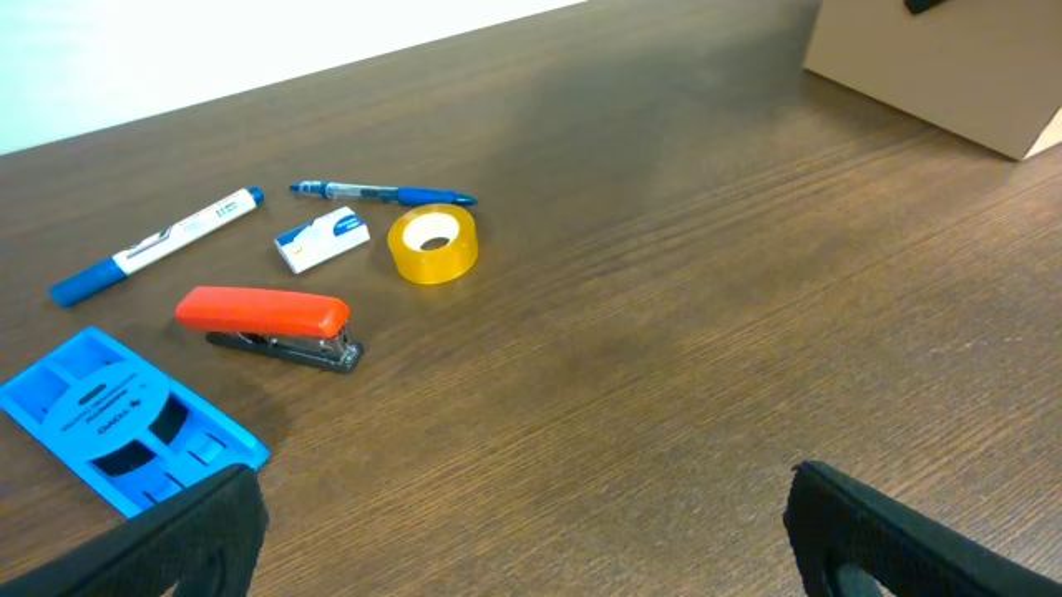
Operator: Based on the photo, is the tape roll at (433,242) too wide to grip with fingers that open to 1 inch? Format: JSON
Robot: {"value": true}
Operator: If the blue plastic case at (135,431) is your reference, is the tape roll at (433,242) up or down in this image? Format: JSON
Robot: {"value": "up"}
Operator: To bring the blue plastic case at (135,431) to the tape roll at (433,242), is the motion to the right or to the left in the image? Format: JSON
Robot: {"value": "right"}
